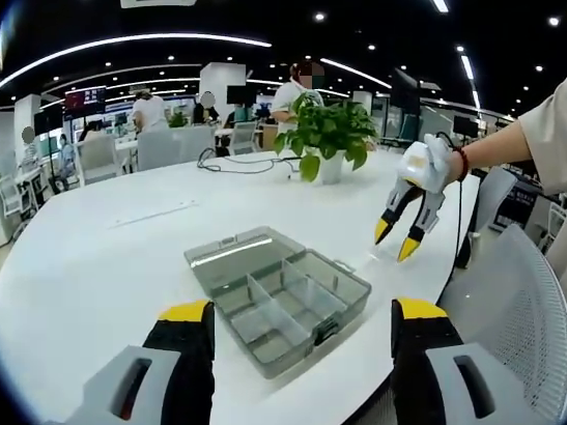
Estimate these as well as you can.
Work out how far the point at (369, 305) is from the camera's viewpoint. A rough figure will do. roughly 27 cm
Distance of the point at (262, 366) relative to the point at (223, 66)? A rough figure will do. roughly 613 cm
Please estimate how far the point at (369, 305) lies from the point at (456, 285). A rough figure will do. roughly 15 cm
Give me the difference in range between the point at (153, 281) and the point at (262, 366), the first being farther. A rough figure will do. roughly 14 cm
Does the gap between the lens and the point at (129, 117) exceed 1100 cm? (Y/N) N
Give the depth of the point at (456, 285) relative to the camera. A rough figure will do. roughly 25 cm
